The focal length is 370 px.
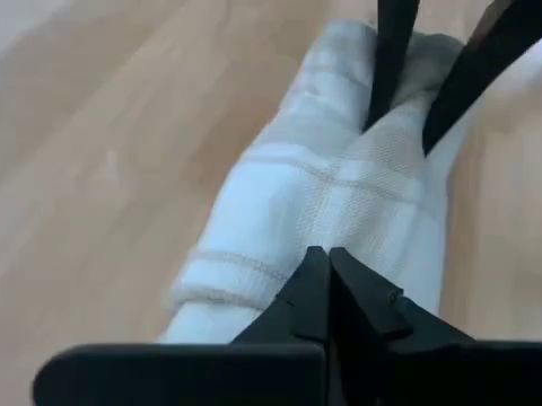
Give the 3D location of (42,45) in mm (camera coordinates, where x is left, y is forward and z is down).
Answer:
(107, 176, -74)

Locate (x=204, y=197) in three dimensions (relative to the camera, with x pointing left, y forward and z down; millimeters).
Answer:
(28, 158, -2)

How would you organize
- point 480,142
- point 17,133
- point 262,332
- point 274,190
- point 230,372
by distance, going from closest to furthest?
point 230,372
point 262,332
point 274,190
point 17,133
point 480,142

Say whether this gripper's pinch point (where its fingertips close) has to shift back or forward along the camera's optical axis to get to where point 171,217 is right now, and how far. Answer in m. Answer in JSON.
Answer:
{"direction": "forward", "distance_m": 0.043}

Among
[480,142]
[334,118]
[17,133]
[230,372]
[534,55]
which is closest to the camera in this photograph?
[230,372]

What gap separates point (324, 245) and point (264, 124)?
9.3cm

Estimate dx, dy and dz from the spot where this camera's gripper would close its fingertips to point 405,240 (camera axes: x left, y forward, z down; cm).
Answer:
(-2.7, 0.6, -0.8)

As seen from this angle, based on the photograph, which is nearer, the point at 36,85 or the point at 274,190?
the point at 274,190

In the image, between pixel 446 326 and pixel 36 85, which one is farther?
pixel 36 85

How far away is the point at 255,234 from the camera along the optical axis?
0.351 feet

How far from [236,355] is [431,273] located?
3.92 inches

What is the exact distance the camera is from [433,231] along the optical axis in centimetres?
12.2

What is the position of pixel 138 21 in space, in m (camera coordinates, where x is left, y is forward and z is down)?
(0.069, 0.194, -0.094)

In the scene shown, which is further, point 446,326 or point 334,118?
point 334,118

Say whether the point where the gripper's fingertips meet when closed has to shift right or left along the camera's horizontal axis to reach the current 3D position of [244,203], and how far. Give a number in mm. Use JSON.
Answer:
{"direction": "left", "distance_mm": 24}

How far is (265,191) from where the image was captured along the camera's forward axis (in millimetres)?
114

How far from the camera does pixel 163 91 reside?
17.8cm

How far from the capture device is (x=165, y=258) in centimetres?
14.4

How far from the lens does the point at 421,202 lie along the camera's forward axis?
12.2cm

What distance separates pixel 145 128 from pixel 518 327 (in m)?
0.194

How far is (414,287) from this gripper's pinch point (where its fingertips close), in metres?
0.029

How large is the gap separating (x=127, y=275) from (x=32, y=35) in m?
0.127

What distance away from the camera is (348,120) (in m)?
0.136

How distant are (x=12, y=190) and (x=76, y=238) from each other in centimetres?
3.1

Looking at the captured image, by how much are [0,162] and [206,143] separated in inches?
3.16

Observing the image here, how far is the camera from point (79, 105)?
0.544 feet

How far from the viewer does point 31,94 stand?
16.3cm
